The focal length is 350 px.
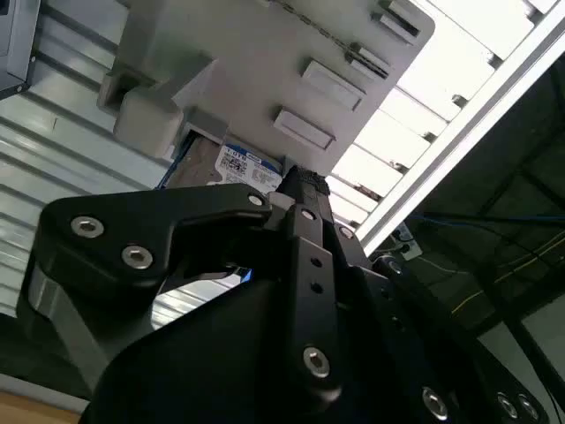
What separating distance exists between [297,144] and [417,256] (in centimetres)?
125.2

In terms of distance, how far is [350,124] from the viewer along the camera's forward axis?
321mm

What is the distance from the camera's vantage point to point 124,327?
66 millimetres

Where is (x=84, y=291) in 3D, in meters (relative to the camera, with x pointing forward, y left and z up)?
(0.067, 0.038, -0.016)

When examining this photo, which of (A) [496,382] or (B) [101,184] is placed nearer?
(A) [496,382]

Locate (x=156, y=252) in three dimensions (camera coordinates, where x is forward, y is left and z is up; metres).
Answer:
(0.074, 0.026, -0.009)

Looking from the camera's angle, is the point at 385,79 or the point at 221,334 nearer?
the point at 221,334

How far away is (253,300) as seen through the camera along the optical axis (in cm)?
8.2

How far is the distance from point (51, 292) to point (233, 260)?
49 millimetres

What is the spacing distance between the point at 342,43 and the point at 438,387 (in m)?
0.27

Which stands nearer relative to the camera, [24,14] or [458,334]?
[458,334]

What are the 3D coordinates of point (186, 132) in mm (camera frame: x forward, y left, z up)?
(287, 77, 64)

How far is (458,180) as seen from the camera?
48.80 inches

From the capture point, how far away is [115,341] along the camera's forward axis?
0.206 ft

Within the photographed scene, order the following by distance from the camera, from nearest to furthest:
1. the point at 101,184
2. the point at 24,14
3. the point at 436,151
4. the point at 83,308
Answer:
the point at 83,308, the point at 24,14, the point at 436,151, the point at 101,184

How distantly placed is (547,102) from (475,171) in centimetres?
28.9

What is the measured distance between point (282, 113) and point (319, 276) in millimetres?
240

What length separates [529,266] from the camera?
141.7 cm

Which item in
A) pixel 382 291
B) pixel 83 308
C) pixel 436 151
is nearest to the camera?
pixel 83 308

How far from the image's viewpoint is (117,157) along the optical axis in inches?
13.81

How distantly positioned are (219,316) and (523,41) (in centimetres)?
34.3

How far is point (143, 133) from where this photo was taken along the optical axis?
0.18m

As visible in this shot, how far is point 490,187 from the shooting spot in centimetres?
124.8
